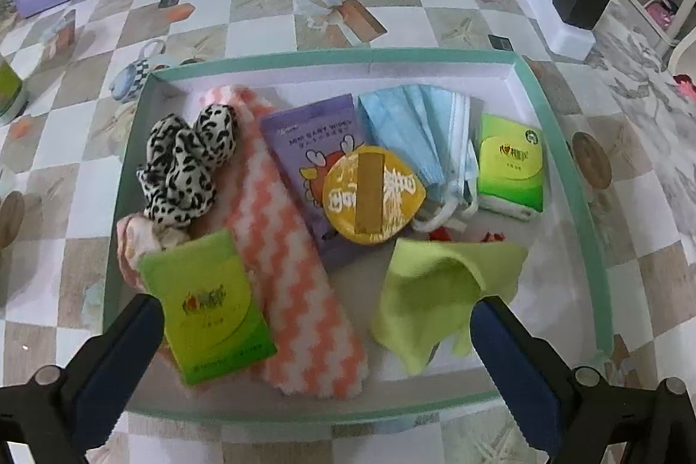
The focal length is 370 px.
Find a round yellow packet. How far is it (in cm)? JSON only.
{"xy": [372, 192], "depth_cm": 19.0}
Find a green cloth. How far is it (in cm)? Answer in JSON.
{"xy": [432, 290], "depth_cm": 15.7}
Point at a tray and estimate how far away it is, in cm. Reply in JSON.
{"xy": [562, 300], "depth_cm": 19.5}
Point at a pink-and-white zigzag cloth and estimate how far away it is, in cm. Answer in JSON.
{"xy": [322, 357], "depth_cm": 17.7}
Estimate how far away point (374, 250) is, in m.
0.214
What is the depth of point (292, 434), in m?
0.173
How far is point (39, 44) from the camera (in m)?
0.353
